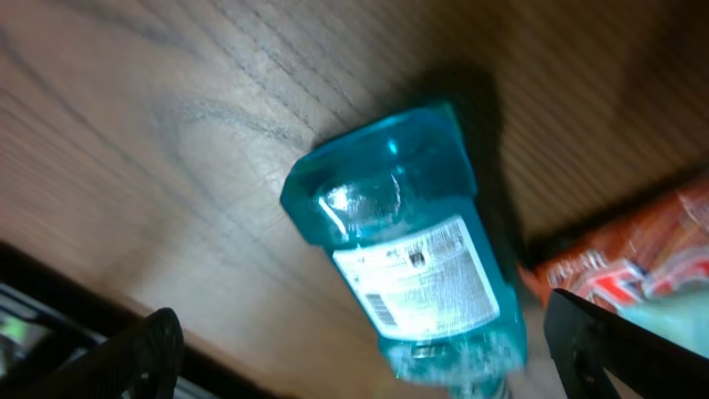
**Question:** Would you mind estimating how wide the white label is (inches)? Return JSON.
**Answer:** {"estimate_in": 2.1}

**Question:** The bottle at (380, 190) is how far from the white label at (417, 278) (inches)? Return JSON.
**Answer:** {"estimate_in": 1.6}

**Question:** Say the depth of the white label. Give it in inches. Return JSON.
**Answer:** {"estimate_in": 5.6}

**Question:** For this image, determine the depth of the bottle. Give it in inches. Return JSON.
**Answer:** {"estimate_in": 4.9}

